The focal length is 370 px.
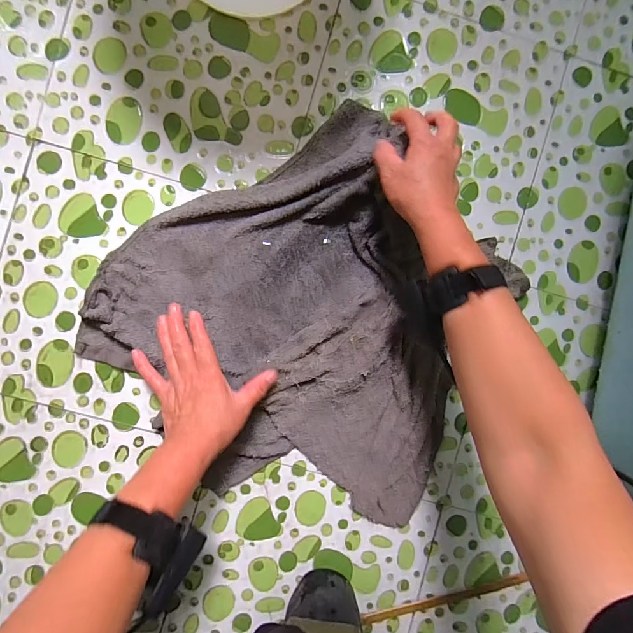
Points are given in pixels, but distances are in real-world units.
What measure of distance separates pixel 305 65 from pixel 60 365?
46.6 centimetres

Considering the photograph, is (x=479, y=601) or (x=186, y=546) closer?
(x=186, y=546)

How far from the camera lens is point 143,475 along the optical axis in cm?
32.5

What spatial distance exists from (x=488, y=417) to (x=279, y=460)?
0.870 ft

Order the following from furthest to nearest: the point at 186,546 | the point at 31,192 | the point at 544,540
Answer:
the point at 31,192
the point at 186,546
the point at 544,540

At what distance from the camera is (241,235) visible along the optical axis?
44.7 centimetres

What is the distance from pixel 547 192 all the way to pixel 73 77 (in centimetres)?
59.8

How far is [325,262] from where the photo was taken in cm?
45.6

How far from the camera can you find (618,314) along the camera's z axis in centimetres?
44.1

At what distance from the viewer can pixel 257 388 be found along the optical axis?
0.405 m

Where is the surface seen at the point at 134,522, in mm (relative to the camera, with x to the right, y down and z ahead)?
(-143, 162, 289)

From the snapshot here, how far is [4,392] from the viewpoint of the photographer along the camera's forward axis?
0.432 m

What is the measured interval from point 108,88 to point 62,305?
263mm

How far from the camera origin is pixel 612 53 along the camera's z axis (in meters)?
0.470

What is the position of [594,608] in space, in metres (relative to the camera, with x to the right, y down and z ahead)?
(0.143, 0.151, 0.190)

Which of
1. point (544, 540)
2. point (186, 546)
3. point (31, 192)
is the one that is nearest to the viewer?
point (544, 540)

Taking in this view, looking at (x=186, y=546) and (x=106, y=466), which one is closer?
(x=186, y=546)

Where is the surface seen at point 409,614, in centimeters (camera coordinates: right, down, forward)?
(11.9, 38.0, 46.9)

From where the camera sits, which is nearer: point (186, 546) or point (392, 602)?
point (186, 546)

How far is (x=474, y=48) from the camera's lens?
461mm

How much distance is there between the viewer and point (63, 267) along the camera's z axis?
0.437m

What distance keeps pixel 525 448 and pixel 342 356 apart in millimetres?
225

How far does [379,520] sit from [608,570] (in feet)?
0.974
